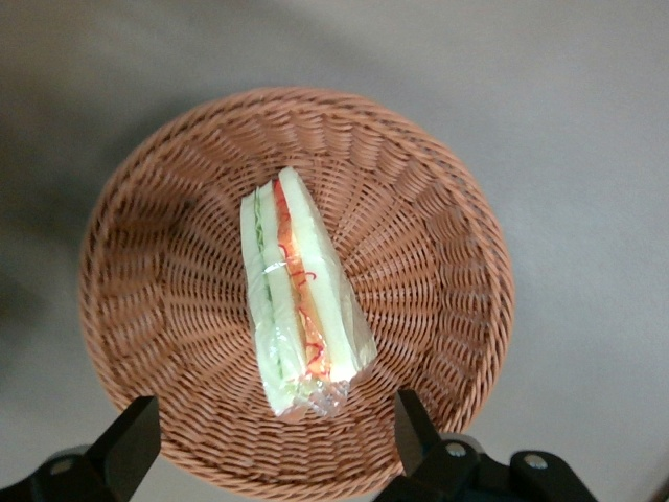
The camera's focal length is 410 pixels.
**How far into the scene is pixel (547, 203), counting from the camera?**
Approx. 31.3 centimetres

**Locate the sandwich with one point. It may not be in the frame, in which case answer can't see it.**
(301, 300)

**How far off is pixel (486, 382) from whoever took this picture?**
Approx. 27.8 centimetres

